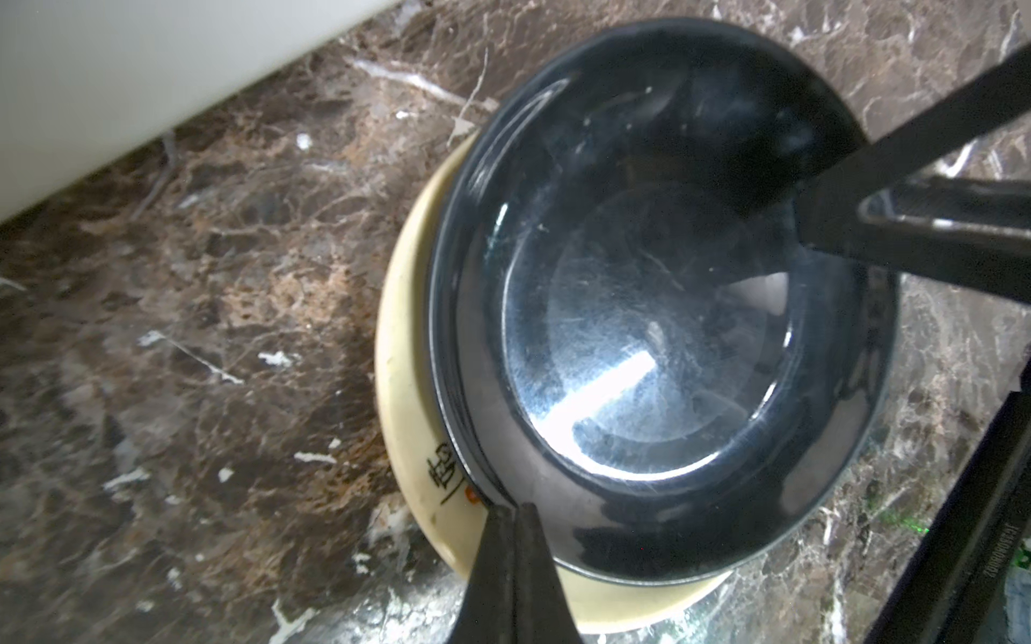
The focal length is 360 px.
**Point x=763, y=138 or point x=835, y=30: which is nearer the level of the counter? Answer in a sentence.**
The one that's lower is point x=835, y=30.

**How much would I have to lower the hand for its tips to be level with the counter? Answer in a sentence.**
The fingertips are 0.021 meters off the counter.

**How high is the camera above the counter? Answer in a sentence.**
The camera is 0.112 meters above the counter.

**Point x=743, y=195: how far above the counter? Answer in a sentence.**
Point x=743, y=195 is 0.024 meters above the counter.

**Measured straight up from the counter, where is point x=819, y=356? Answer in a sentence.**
Relative to the counter, the height of point x=819, y=356 is 0.030 meters.

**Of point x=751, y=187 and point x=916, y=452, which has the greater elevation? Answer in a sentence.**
The one that's higher is point x=751, y=187.

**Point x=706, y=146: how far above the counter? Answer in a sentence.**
Measured up from the counter, point x=706, y=146 is at 0.026 meters.

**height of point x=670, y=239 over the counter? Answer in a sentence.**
Measured up from the counter, point x=670, y=239 is at 0.016 meters.

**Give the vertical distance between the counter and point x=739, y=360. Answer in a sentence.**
Relative to the counter, the height of point x=739, y=360 is 0.018 meters.

